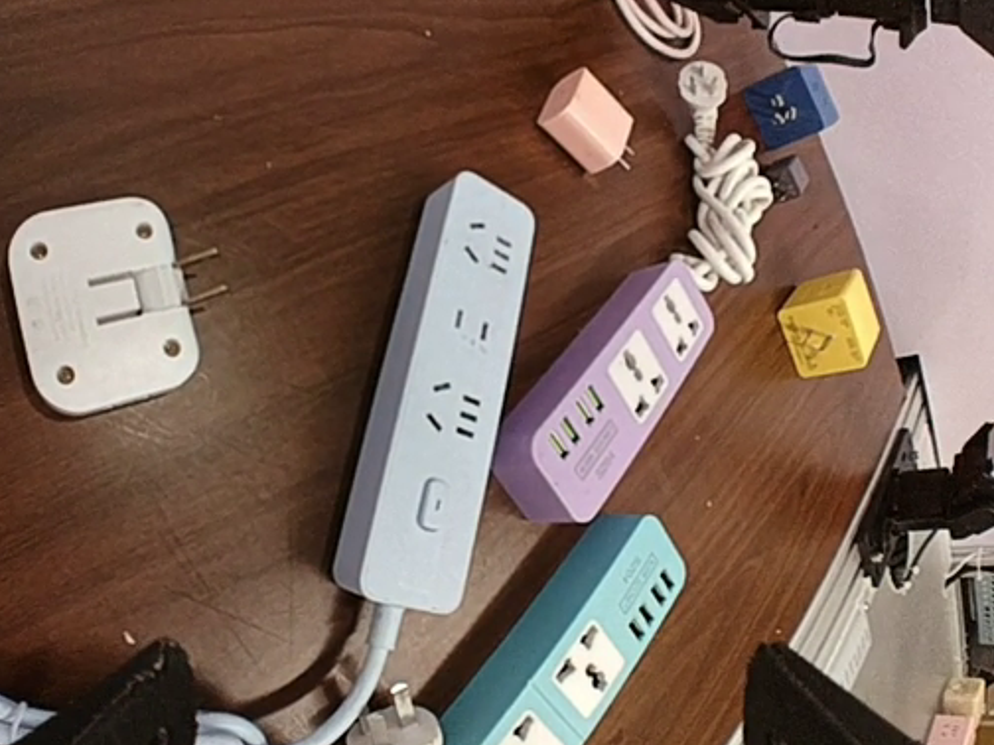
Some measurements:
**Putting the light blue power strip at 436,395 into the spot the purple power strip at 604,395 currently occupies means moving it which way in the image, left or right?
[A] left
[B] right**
B

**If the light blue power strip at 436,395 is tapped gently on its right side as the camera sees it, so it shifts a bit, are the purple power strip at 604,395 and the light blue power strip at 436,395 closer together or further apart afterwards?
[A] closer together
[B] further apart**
B

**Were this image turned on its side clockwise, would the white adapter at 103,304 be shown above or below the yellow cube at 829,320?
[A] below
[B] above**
B

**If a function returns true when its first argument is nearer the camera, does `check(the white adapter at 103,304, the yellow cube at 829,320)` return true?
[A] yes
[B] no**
A

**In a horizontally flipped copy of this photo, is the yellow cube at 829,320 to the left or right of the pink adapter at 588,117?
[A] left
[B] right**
A

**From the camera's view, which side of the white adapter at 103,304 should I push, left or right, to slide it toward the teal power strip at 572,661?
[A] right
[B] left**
B

